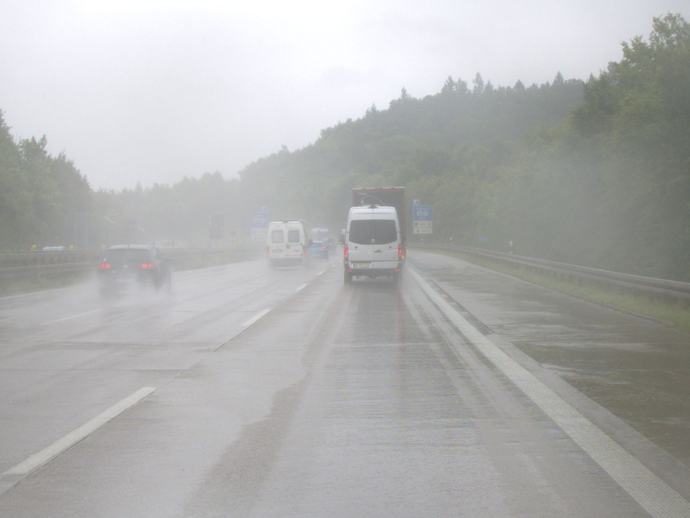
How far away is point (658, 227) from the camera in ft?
175

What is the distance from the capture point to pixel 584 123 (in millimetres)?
77376

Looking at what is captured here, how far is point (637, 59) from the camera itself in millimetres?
71786

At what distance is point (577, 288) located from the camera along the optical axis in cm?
4242

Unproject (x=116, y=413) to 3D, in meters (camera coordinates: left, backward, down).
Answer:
(2.00, -13.25, 1.34)

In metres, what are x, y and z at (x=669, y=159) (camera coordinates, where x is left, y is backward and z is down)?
(-11.34, -52.53, -3.45)

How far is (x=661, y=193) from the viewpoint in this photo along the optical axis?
5208cm

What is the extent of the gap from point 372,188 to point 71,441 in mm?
61890

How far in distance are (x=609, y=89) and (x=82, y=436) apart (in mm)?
61589

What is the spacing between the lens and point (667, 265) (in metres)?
47.5

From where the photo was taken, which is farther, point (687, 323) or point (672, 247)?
point (672, 247)

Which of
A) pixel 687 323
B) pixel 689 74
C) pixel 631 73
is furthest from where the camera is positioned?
pixel 631 73

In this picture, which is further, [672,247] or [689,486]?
[672,247]

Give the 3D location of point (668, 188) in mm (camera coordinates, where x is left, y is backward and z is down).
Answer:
(-11150, -51848, -2415)

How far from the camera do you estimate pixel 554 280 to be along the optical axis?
162ft

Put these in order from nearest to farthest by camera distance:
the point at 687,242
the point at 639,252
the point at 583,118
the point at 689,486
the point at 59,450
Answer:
1. the point at 689,486
2. the point at 59,450
3. the point at 687,242
4. the point at 639,252
5. the point at 583,118

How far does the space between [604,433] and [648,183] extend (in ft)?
147

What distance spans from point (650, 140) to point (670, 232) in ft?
11.5

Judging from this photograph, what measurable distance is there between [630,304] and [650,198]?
23403 millimetres

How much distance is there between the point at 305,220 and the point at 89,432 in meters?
61.7

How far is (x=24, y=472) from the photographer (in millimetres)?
10019

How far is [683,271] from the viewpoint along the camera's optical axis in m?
46.6

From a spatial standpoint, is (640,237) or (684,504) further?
(640,237)
